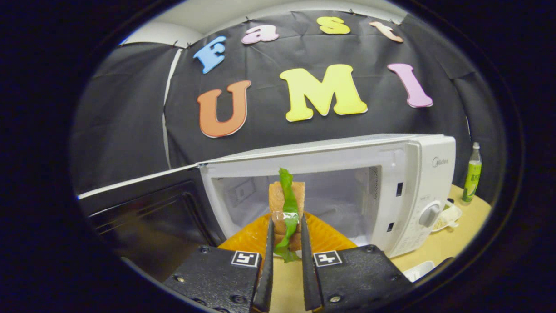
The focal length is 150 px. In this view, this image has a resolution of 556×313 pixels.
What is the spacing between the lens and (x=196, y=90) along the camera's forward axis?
0.652 metres

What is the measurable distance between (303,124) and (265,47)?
0.517m

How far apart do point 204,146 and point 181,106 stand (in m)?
0.346

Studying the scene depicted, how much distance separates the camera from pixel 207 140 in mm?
654

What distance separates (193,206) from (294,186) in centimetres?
19.2

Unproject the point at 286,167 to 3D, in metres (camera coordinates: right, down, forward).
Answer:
(0.011, 0.017, 0.189)

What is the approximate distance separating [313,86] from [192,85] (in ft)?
2.248

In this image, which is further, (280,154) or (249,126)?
(249,126)

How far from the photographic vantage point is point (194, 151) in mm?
679

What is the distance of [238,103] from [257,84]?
13.2cm

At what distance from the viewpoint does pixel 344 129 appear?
508 millimetres

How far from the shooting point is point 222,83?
0.615 metres

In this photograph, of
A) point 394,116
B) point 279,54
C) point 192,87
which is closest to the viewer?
point 394,116

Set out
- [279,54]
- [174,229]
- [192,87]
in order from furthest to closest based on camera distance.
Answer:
[192,87] → [279,54] → [174,229]

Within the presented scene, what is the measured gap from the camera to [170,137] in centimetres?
70.7

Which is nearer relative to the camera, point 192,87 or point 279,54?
point 279,54

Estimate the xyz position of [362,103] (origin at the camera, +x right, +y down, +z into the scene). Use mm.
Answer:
(342, -243, 480)

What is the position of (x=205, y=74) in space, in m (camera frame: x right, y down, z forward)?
(-0.421, -0.533, 0.636)

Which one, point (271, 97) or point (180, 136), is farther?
point (180, 136)

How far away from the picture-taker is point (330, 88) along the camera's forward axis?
0.515m

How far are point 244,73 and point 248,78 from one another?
0.043 m

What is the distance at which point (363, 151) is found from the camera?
0.154 metres

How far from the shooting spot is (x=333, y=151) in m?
0.166
